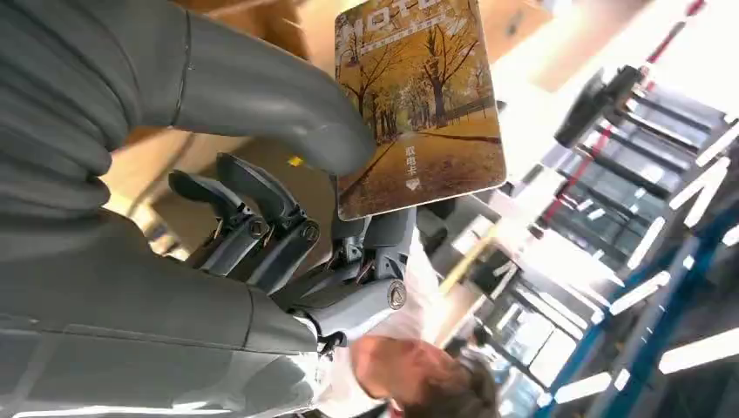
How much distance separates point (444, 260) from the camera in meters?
2.876

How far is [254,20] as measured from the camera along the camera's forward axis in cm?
33.7

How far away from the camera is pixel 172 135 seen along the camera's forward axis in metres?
0.417

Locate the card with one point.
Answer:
(421, 104)

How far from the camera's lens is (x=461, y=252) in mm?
2850

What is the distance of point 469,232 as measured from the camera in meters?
2.909

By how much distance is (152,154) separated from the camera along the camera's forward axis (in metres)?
0.411

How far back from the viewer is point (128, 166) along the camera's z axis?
0.398 m

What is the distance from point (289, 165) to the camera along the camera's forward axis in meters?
0.429
